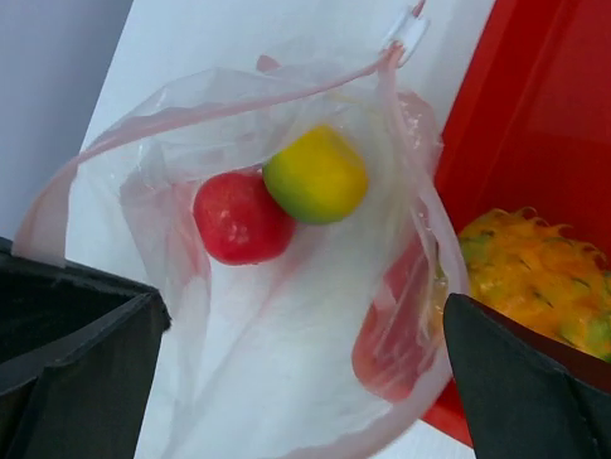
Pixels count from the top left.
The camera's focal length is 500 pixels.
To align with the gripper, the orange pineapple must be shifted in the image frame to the left.
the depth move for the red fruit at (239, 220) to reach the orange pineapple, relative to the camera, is closer
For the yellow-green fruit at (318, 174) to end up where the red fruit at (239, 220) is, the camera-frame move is 0.055 m left, 0.029 m down and 0.025 m forward.
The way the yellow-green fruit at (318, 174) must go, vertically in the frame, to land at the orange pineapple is down.
